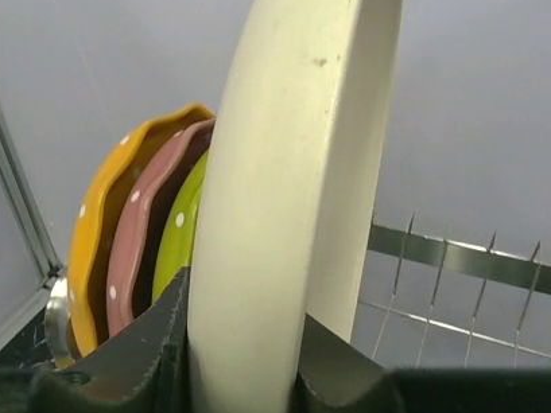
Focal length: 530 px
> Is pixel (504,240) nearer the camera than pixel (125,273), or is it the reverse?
pixel (125,273)
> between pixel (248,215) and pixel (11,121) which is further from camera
pixel (11,121)
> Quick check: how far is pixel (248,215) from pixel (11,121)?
0.778m
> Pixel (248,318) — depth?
0.079m
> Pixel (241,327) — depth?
0.080m
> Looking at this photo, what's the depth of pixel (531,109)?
0.443m
